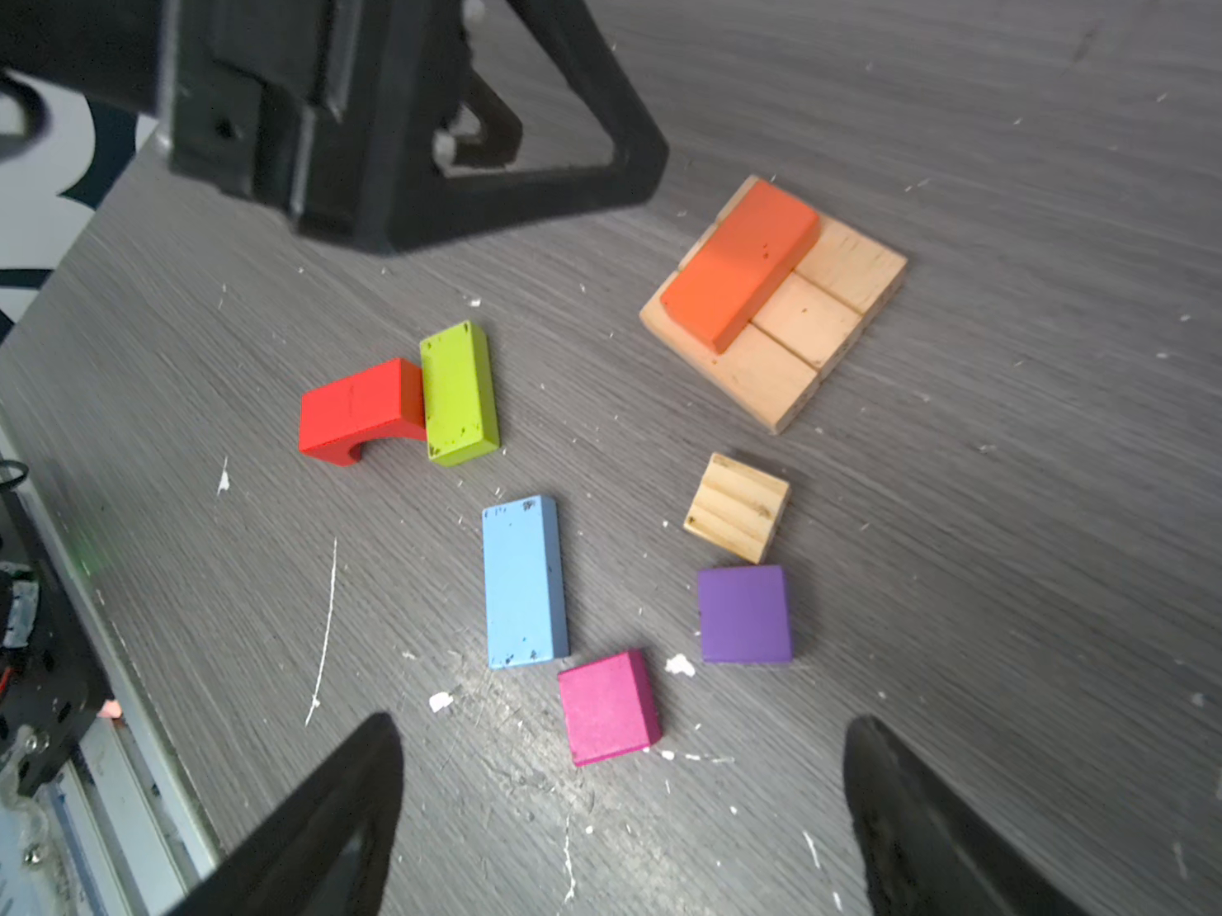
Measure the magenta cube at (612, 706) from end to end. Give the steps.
Real span ≈ 3.2 cm
Opposite edges: (565, 720), (651, 695)
Apparent span = √((651 - 565)² + (720 - 695)²) = 90 px
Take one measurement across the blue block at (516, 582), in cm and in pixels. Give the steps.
Real span ≈ 3.1 cm
Opposite edges: (485, 585), (561, 579)
Apparent span = √((561 - 485)² + (585 - 579)²) = 76 px
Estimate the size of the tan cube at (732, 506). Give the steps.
Real span ≈ 3.0 cm
Opposite edges: (697, 492), (777, 525)
Apparent span = √((777 - 697)² + (525 - 492)²) = 87 px
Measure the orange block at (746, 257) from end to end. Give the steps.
Real span ≈ 6.3 cm
Opposite edges: (686, 330), (796, 198)
Apparent span = √((796 - 686)² + (330 - 198)²) = 172 px
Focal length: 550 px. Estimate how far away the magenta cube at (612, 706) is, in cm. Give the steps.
Depth = focal length · real span / apparent span = 550 · 3.2 / 90 = 19.6 cm
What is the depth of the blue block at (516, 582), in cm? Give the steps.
Depth = focal length · real span / apparent span = 550 · 3.1 / 76 = 22.4 cm
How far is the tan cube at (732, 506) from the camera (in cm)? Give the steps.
Depth = focal length · real span / apparent span = 550 · 3.0 / 87 = 19.0 cm
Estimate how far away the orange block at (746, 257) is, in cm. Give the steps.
Depth = focal length · real span / apparent span = 550 · 6.3 / 172 = 20.1 cm
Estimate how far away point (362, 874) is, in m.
0.080
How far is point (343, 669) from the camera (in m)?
0.255
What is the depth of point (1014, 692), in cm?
16.9
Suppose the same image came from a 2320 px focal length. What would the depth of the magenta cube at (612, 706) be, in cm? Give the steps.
Depth = focal length · real span / apparent span = 2320 · 3.2 / 90 = 82.5 cm
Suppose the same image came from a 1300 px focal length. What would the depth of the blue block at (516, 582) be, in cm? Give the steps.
Depth = focal length · real span / apparent span = 1300 · 3.1 / 76 = 53.0 cm
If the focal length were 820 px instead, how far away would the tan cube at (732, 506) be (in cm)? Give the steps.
Depth = focal length · real span / apparent span = 820 · 3.0 / 87 = 28.3 cm
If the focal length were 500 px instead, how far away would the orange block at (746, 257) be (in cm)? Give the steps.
Depth = focal length · real span / apparent span = 500 · 6.3 / 172 = 18.3 cm
